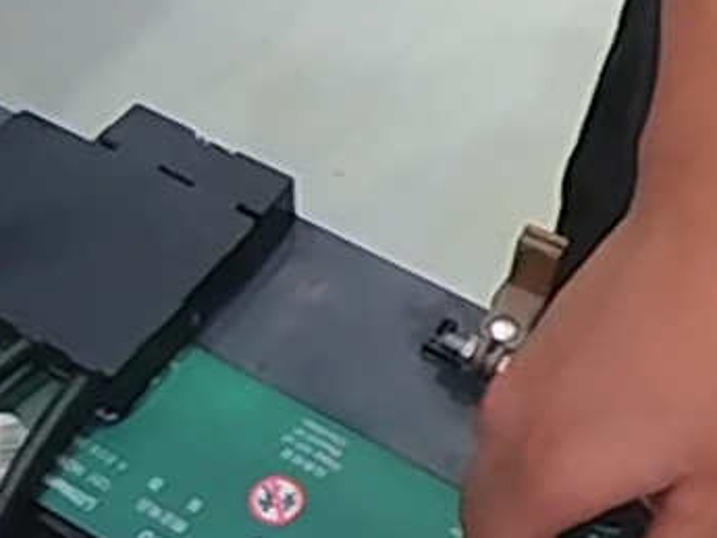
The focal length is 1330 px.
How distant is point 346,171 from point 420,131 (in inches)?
3.26

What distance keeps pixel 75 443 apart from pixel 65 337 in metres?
0.05

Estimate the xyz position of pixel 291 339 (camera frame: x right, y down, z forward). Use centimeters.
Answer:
(-3.2, 3.4, 63.7)

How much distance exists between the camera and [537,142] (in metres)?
1.19

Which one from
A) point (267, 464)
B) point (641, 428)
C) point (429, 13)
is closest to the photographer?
point (641, 428)

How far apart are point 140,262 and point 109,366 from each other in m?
0.06

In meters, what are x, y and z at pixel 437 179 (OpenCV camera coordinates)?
(0.070, -0.079, 1.180)

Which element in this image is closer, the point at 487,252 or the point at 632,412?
the point at 632,412

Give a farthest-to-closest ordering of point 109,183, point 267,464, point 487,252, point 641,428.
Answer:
point 487,252 → point 109,183 → point 267,464 → point 641,428

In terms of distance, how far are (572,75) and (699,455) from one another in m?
0.95

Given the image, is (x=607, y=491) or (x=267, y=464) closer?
(x=607, y=491)

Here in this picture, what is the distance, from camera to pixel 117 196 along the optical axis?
0.65 m

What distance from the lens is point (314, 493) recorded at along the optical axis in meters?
0.59

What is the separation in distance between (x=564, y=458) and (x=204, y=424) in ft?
1.02

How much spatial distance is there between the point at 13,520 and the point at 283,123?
2.250 ft

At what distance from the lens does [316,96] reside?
4.077 feet

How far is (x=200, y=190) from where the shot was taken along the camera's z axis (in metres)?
0.66

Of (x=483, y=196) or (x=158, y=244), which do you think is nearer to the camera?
(x=158, y=244)

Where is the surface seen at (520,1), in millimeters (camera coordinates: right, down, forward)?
(158, -262, 1297)

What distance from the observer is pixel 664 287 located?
12.63 inches

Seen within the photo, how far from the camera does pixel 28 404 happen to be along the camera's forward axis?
1.981 ft

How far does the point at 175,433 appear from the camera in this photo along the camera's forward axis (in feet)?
1.99

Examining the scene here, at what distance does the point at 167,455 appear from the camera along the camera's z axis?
0.60m
